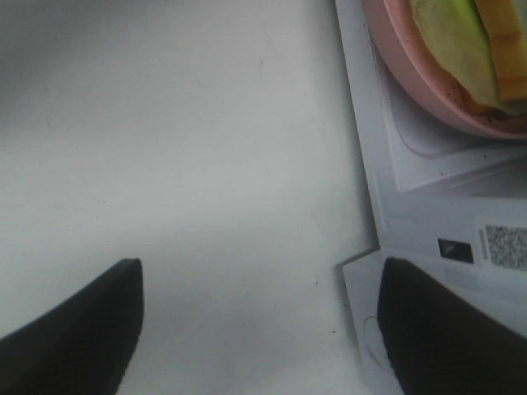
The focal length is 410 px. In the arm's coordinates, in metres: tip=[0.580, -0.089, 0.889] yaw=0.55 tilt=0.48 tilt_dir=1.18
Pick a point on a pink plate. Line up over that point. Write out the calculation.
Pink plate: at (429, 84)
Spot straight below the gripper: (165, 212)
Error right in the picture ~ 0.130 m
Error up in the picture ~ 0.075 m
Picture right, in the arm's axes = (cos(yaw), sin(yaw)) = (cos(0.55), sin(0.55)) = (0.853, 0.523)
Picture up, in the arm's axes = (-sin(yaw), cos(yaw)) = (-0.523, 0.853)
Move = error right * picture right + error up * picture up = 0.130 * (0.853, 0.523) + 0.075 * (-0.523, 0.853) = (0.072, 0.132) m
Target = tip + move = (0.580, -0.089) + (0.072, 0.132) = (0.652, 0.043) m
Distance to move = sqrt(0.072**2 + 0.132**2) = 0.150 m
Lined up before the move (within 0.02 m)? 0.150 >= 0.02, so no
